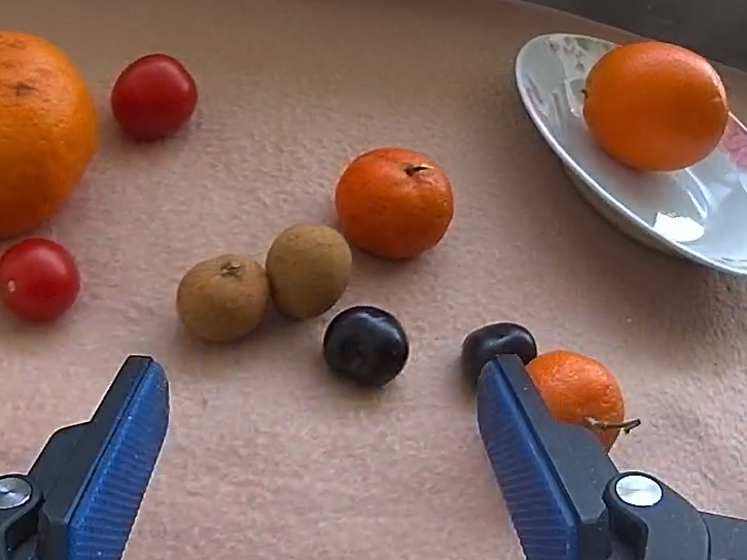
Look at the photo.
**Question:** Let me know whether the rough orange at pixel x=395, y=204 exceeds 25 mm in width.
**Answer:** Yes

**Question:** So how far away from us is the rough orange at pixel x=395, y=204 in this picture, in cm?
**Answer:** Maybe 20.5 cm.

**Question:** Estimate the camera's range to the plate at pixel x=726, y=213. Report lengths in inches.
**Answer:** Close to 11.3 in.

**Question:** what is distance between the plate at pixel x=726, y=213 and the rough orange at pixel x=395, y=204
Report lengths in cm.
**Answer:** It's about 20.7 cm.

